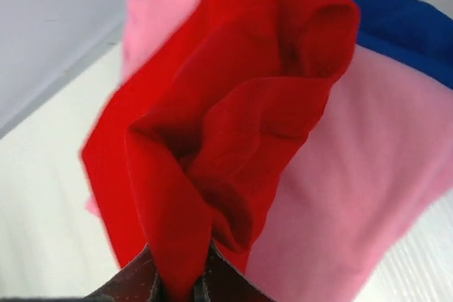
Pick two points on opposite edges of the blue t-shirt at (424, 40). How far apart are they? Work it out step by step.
True size: about 3.4 cm
Opposite edges: (411, 66), (439, 11)
Size in the image = sqrt((439 - 411)^2 + (66 - 11)^2) = 62 px
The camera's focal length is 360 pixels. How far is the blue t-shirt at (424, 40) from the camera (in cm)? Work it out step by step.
Depth = focal length * true size / size in the image = 360 * 3.4 / 62 = 19.7 cm
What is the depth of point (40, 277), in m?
0.513
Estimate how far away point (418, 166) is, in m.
0.199
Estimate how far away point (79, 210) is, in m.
0.460
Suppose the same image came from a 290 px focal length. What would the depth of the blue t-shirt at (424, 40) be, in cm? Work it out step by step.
Depth = focal length * true size / size in the image = 290 * 3.4 / 62 = 15.9 cm
